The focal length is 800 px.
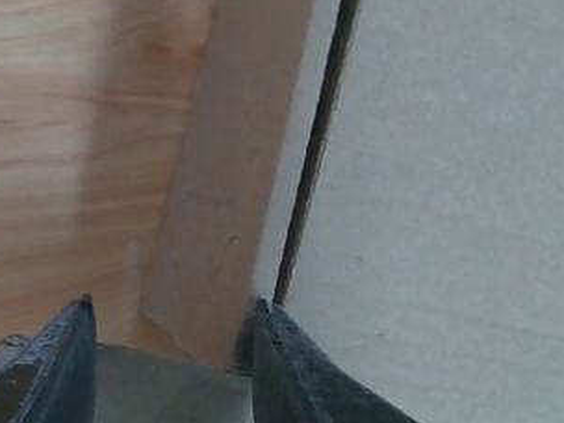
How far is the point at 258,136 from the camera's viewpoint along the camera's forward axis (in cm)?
16.0

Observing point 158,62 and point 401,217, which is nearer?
point 401,217

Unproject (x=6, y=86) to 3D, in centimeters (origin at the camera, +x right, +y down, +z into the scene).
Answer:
(-6.4, -2.9, 18.1)

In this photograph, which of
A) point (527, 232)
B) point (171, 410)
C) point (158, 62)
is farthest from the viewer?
point (158, 62)

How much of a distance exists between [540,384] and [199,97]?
100 millimetres

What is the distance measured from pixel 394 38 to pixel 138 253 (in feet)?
0.270

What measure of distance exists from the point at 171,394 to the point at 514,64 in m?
0.096

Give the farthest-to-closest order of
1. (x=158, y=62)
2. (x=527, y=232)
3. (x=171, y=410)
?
1. (x=158, y=62)
2. (x=527, y=232)
3. (x=171, y=410)

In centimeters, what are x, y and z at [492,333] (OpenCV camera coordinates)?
(4.2, 2.5, 17.0)

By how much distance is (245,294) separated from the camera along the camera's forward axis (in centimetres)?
14.9

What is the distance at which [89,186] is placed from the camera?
19.2cm

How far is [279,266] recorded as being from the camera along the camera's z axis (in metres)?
0.151

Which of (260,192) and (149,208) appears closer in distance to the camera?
(260,192)

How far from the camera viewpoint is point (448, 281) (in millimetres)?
165

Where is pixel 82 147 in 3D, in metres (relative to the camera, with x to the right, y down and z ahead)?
(-0.049, -0.016, 0.190)

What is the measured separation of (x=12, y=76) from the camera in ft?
0.595

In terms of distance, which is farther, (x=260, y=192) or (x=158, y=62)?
(x=158, y=62)

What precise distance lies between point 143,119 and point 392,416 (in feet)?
0.397

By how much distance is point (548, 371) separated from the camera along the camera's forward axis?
177 mm

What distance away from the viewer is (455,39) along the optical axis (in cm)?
16.6

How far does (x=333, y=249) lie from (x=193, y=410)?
0.040 meters

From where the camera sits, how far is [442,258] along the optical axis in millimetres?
165

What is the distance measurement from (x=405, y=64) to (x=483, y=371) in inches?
2.55
